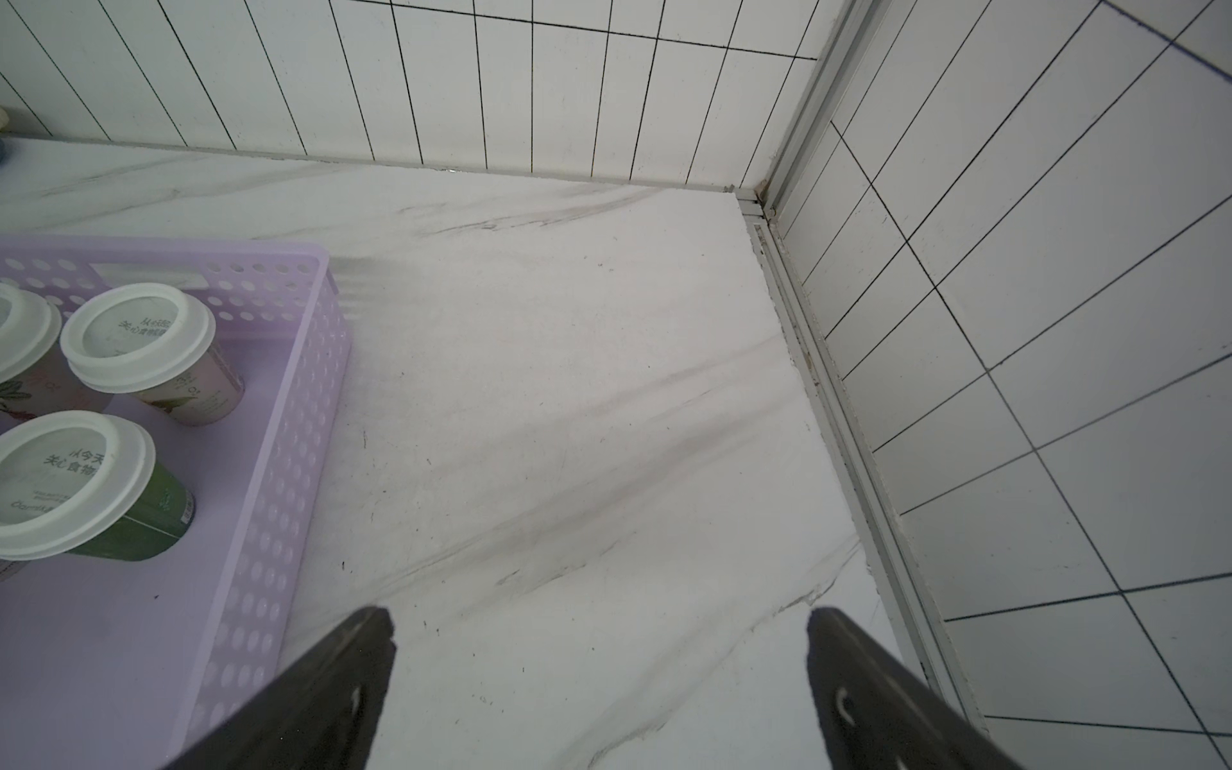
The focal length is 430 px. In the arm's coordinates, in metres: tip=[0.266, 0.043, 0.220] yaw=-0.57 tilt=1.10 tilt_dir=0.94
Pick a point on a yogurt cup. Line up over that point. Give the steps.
Yogurt cup: pixel (138, 346)
Going straight down, the gripper lands at: (556, 688)
Gap right in the image ≈ -0.273 m
Gap up in the image ≈ 0.157 m
Image right, in the arm's axes = (cos(yaw), sin(yaw)) = (cos(-0.57), sin(-0.57)) = (0.842, -0.540)
Image up, in the arm's axes = (-sin(yaw), cos(yaw)) = (0.540, 0.842)
Move = gap right · image right + gap up · image up = -0.273 · (0.842, -0.540) + 0.157 · (0.540, 0.842) = (-0.145, 0.280) m
Goal = tip + move = (0.266, 0.043) + (-0.145, 0.280) = (0.121, 0.323) m
Distance to move = √((-0.145)² + 0.280²) = 0.315 m
Already lined up (within 0.02 m)? 0.315 ≥ 0.02, so no
